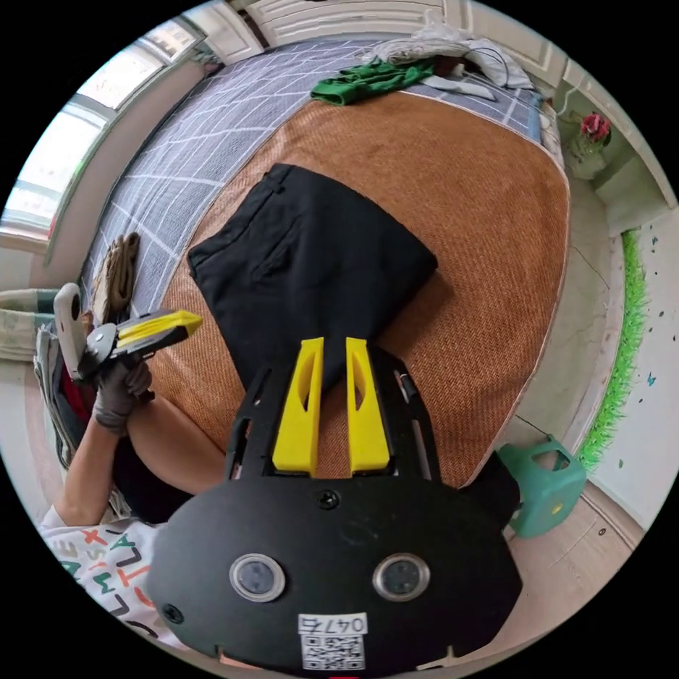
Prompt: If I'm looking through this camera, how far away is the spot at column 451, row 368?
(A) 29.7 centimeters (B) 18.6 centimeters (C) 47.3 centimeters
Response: A

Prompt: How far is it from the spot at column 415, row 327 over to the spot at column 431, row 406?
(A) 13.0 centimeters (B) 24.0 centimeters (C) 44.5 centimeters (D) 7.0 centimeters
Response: A

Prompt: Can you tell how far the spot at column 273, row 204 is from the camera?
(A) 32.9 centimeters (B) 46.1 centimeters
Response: A

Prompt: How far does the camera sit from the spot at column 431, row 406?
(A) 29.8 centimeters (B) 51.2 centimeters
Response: A

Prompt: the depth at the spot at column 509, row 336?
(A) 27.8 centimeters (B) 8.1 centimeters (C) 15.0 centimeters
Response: A

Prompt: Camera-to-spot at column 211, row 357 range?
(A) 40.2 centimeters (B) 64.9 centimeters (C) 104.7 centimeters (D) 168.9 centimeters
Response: A

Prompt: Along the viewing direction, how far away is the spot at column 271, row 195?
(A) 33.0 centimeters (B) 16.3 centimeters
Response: A

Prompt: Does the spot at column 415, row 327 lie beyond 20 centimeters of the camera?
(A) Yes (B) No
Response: A

